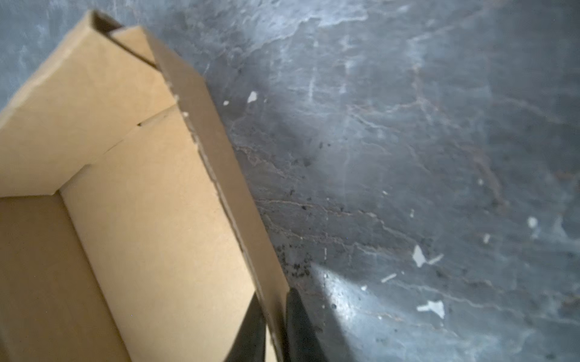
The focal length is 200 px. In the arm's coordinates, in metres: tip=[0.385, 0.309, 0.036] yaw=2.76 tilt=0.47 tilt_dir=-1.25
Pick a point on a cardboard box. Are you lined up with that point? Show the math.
Cardboard box: at (137, 255)
Going straight down, the gripper lands at: (286, 273)
Error right in the picture ≈ -0.109 m
Error up in the picture ≈ -0.005 m, after correcting for the viewing angle (in raw pixels, the point is above the landing spot)
Picture right, in the arm's axes = (cos(yaw), sin(yaw)) = (cos(2.76), sin(2.76)) = (-0.928, 0.372)
Picture up, in the arm's axes = (-sin(yaw), cos(yaw)) = (-0.372, -0.928)
Move = error right · picture right + error up · picture up = -0.109 · (-0.928, 0.372) + (-0.005) · (-0.372, -0.928) = (0.103, -0.036) m
Goal = tip + move = (0.385, 0.309) + (0.103, -0.036) = (0.488, 0.273) m
Distance to move = √(0.103² + (-0.036)²) = 0.109 m
Lined up (within 0.02 m)? 0.109 ≥ 0.02, so no
